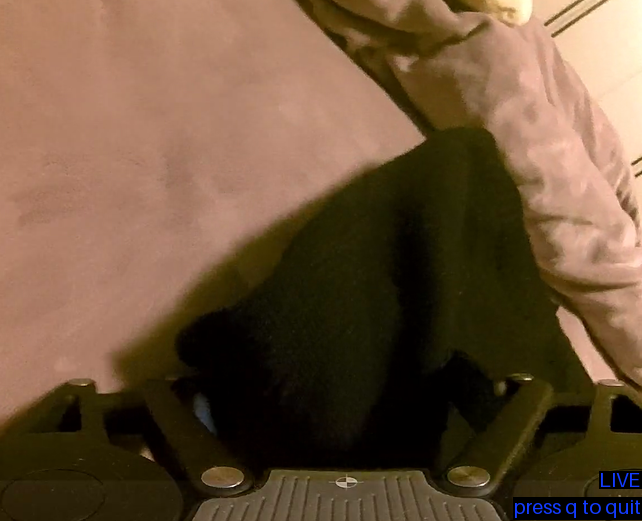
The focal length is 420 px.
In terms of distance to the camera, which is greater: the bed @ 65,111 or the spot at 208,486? bed @ 65,111
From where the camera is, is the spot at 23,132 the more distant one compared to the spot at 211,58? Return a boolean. False
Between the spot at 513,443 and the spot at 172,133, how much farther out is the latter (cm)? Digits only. 10.5
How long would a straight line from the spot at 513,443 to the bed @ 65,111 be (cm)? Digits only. 18.1
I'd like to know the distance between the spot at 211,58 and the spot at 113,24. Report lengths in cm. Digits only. 6.4
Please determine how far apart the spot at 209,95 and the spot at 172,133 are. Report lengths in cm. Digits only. 4.4
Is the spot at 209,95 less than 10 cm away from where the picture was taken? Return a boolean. False
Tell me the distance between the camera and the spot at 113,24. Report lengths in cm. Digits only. 17.5
